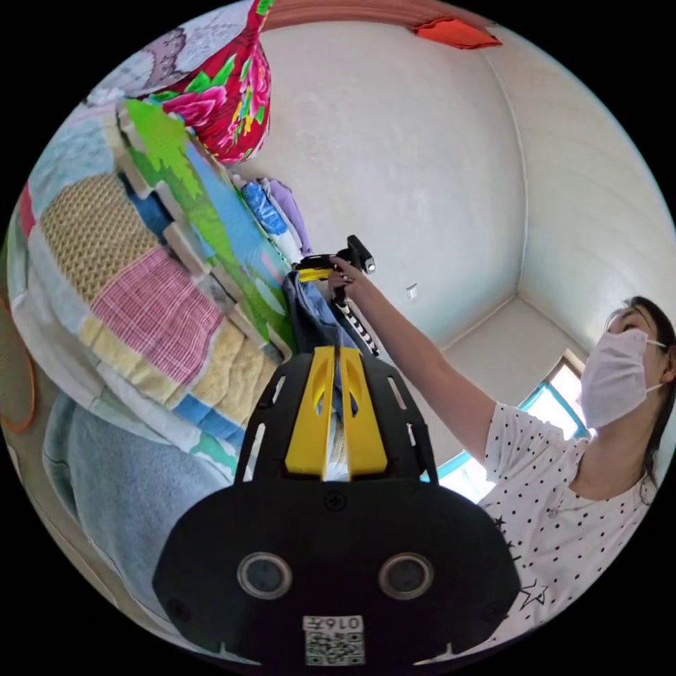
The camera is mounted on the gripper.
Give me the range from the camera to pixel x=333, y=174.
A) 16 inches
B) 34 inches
B
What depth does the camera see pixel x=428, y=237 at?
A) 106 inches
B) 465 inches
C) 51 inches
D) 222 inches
C
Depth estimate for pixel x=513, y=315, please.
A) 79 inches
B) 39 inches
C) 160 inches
A
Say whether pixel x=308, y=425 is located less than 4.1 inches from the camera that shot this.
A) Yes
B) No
A
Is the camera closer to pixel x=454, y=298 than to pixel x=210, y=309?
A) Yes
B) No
B
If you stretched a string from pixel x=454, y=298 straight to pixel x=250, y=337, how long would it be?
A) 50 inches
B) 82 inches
B
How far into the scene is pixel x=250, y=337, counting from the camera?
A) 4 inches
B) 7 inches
B
